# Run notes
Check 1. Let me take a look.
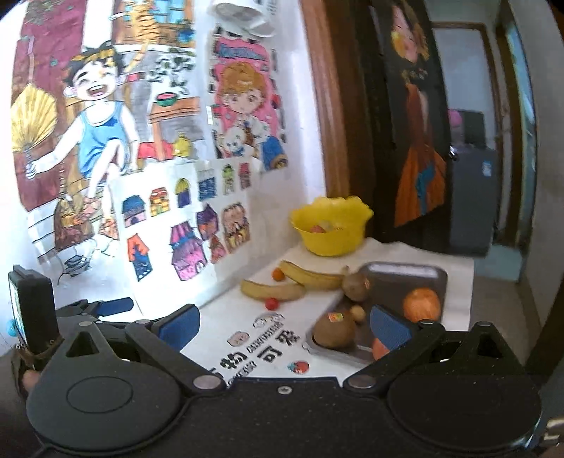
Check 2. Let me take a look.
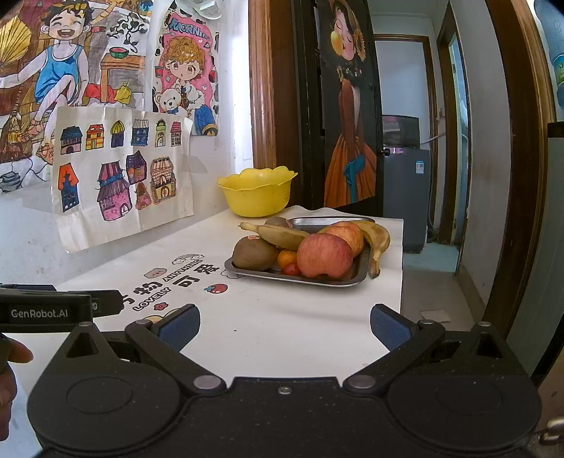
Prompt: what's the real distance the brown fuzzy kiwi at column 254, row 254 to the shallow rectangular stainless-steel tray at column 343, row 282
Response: about 12.6 centimetres

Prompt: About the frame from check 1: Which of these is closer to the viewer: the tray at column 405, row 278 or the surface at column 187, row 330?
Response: the surface at column 187, row 330

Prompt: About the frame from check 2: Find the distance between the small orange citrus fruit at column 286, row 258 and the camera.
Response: about 36.4 centimetres

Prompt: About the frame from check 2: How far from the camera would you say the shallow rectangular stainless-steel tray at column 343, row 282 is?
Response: about 31.0 centimetres

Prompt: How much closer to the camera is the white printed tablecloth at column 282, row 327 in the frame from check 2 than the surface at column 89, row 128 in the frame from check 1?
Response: 4.0 centimetres

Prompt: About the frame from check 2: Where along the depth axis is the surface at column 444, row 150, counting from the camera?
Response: about 200.1 centimetres

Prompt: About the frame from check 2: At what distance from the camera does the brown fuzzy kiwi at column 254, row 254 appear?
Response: about 35.8 centimetres

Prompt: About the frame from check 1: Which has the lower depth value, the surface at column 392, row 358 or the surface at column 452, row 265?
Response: the surface at column 392, row 358

